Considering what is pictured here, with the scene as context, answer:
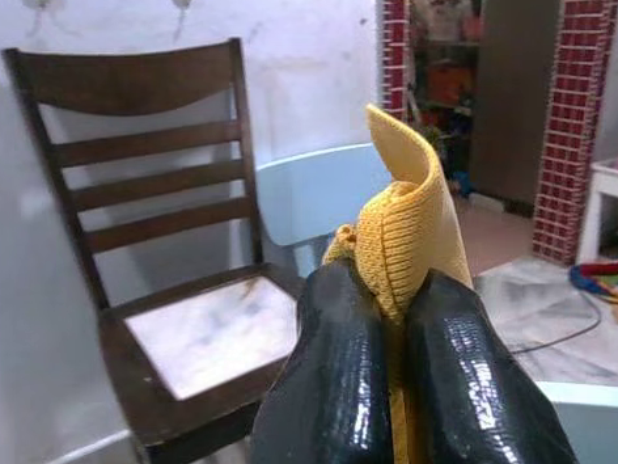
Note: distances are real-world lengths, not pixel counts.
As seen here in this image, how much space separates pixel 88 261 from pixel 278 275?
332mm

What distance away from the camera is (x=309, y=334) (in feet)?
0.233

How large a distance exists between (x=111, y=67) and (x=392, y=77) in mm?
607

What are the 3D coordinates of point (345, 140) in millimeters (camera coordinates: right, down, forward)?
(84, -206, 1226)

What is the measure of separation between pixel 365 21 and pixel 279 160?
1.176ft

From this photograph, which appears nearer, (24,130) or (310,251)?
(24,130)

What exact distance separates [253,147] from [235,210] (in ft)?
0.482

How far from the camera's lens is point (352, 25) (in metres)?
1.154

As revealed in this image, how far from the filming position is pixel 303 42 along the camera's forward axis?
111.0 centimetres

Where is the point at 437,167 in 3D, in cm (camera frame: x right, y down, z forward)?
(2.1, -1.0, 8.5)

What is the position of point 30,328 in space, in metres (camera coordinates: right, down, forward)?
(-0.491, 0.172, 0.979)

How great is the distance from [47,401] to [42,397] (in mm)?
13

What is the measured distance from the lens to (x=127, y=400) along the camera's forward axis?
0.745 m

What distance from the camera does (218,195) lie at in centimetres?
109.0

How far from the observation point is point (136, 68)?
941 mm

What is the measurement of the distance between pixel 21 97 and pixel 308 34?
541mm

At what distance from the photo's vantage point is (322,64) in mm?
1147

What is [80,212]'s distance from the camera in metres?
0.923

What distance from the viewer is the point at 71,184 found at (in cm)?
94.7

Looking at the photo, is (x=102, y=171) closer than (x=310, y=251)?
Yes
